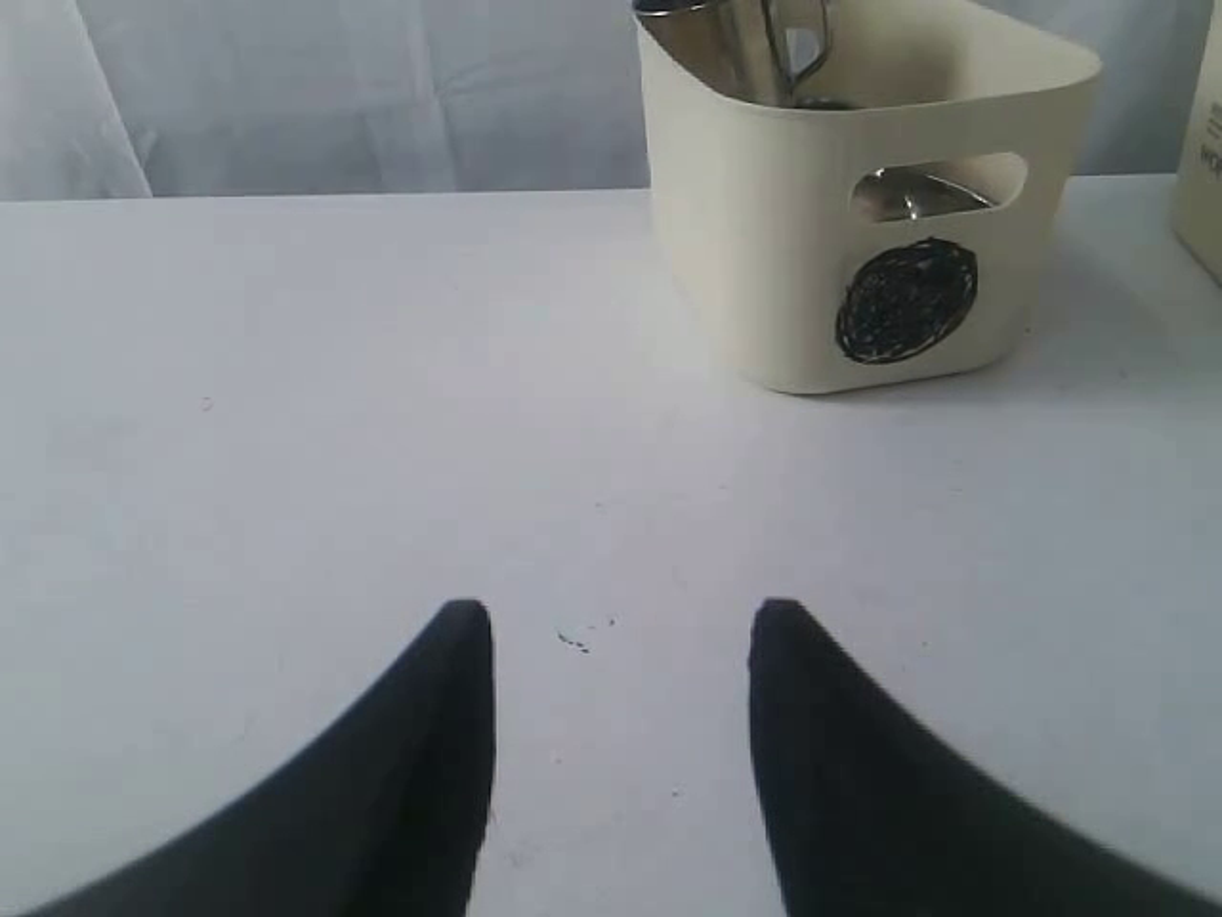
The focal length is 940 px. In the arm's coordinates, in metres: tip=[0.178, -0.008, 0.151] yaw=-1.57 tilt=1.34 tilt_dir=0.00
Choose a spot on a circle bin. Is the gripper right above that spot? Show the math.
Circle bin: at (762, 287)
Going straight down, the gripper lands: below the picture
Offset right in the picture ≈ 0.068 m
Offset up in the picture ≈ 0.301 m
Picture right, in the arm's axes = (cos(yaw), sin(yaw)) = (cos(-1.57), sin(-1.57)) = (0.001, -1.000)
Picture up, in the arm's axes = (-sin(yaw), cos(yaw)) = (1.000, 0.001)
Move = offset right * picture right + offset up * picture up = 0.068 * (0.001, -1.000) + 0.301 * (1.000, 0.001) = (0.301, -0.068) m
New position = tip + move = (0.178, -0.008) + (0.301, -0.068) = (0.479, -0.076) m
Distance to move = sqrt(0.301^2 + (-0.068)^2) = 0.309 m
Lined up (within 0.02 m)? 0.309 >= 0.02, so no
